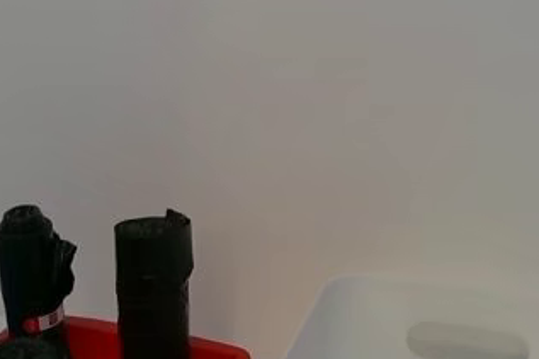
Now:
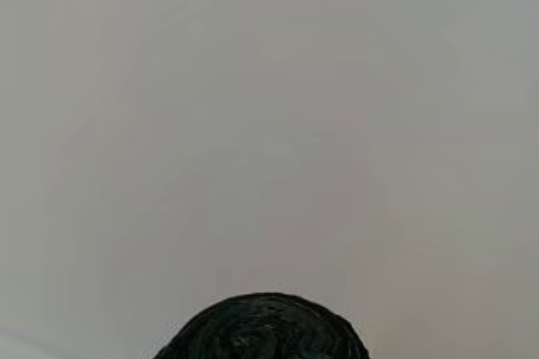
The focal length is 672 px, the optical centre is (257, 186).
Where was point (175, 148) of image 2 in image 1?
[16, 82]
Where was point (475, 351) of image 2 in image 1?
[267, 207]
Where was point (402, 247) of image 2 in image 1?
[202, 132]
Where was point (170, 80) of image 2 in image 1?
[6, 24]
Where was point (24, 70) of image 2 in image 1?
out of view
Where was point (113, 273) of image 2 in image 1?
out of view
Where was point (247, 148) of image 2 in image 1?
[74, 71]
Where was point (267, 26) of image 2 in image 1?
out of view
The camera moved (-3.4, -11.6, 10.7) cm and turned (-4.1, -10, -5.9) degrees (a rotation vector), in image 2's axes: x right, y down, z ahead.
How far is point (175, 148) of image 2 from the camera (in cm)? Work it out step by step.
Same point in image 1: (16, 82)
Lens distortion: small
Corrected for the turn = (16, 82) rotated by (4.1, 10, 5.9) degrees = (153, 20)
Shift in y = 20 - 148 = -128 px
Pixels from centre = 20 - 186 = -166 px
Depth = (focal length * move down - pixels from centre * move ahead) / shift = (672 * (-11.6) - (-166) * 10.7) / (-128) = (-7795.2 - (-1776.2)) / (-128) = -6019 / (-128) = 47.0 cm
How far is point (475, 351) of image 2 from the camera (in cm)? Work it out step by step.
Same point in image 1: (267, 207)
Lens distortion: small
Corrected for the turn = (267, 207) rotated by (4.1, 10, 5.9) degrees = (386, 166)
Shift in y = 166 - 351 = -185 px
Pixels from centre = 166 - 186 = -20 px
Depth = (focal length * move down - pixels from centre * move ahead) / shift = (672 * (-11.6) - (-20) * 10.7) / (-185) = (-7795.2 - (-214)) / (-185) = -7581.2 / (-185) = 41.0 cm
